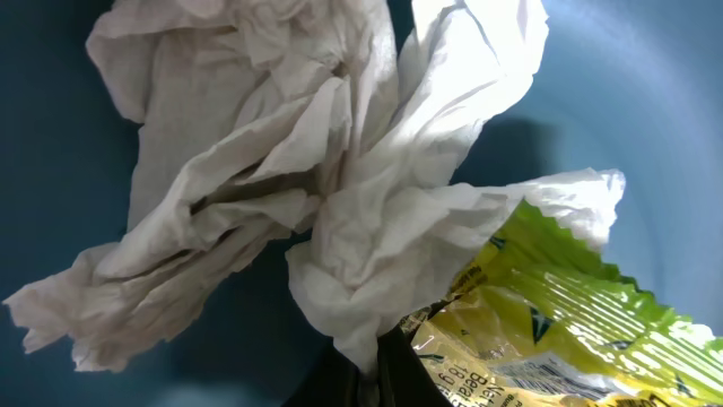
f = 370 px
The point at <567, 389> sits 7.9cm from the camera.
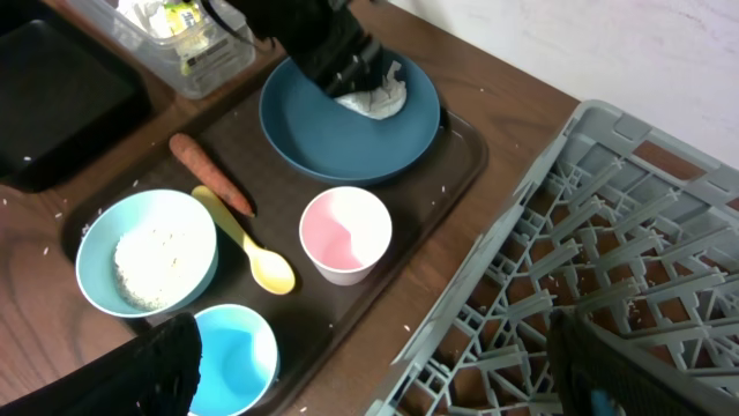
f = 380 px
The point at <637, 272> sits 37.8cm from the camera.
